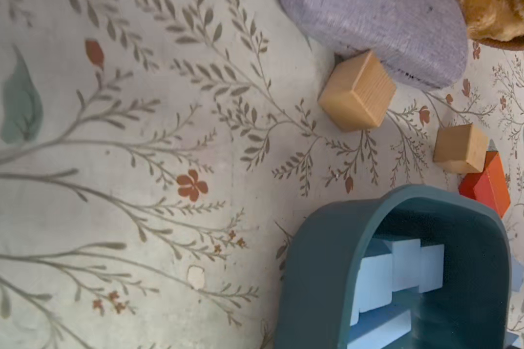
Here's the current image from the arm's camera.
Quick check: width of the tan cube located at 360,89? Measure in inches. Digits only. 1.6
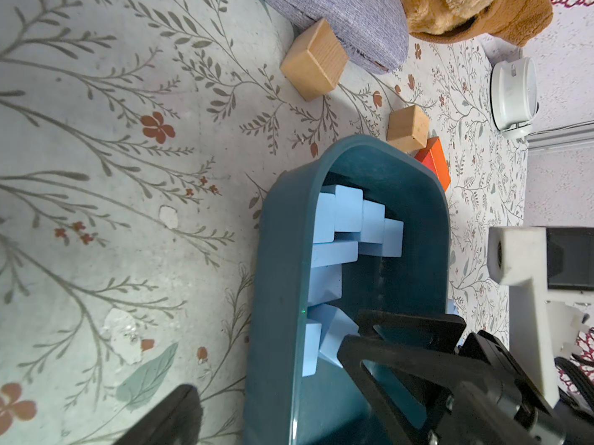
Quick check: width of the cube located at 314,62? Measure in inches. Digits only. 1.6
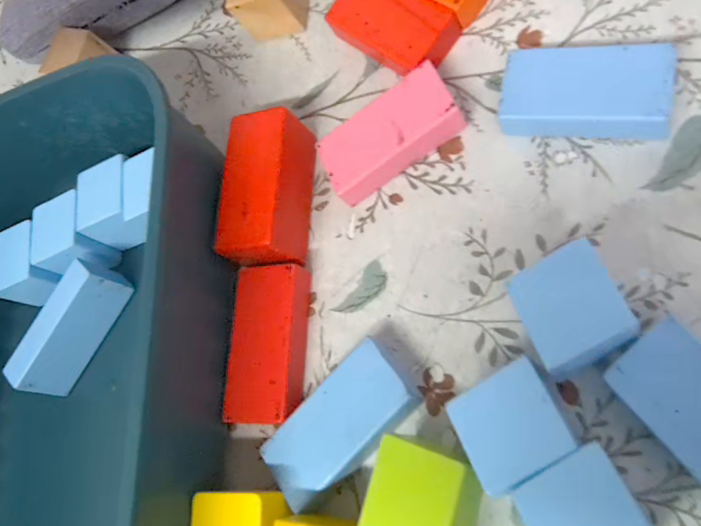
Quick check: width of the blue block located at 589,92? Measure in inches. Digits only. 1.3
